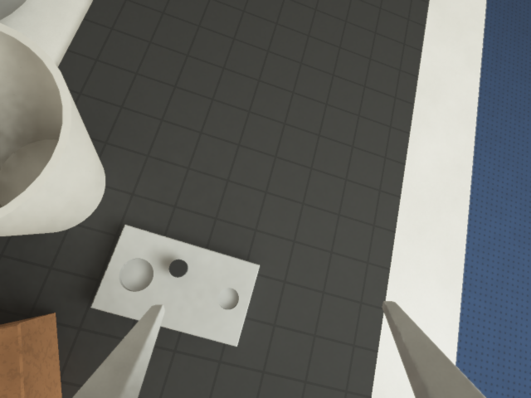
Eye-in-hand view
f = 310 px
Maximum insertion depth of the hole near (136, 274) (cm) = 0.5
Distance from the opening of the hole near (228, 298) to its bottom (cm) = 0.3
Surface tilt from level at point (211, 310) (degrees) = 0
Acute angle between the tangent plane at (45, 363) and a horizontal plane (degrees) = 90
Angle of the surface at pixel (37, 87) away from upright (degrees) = 9
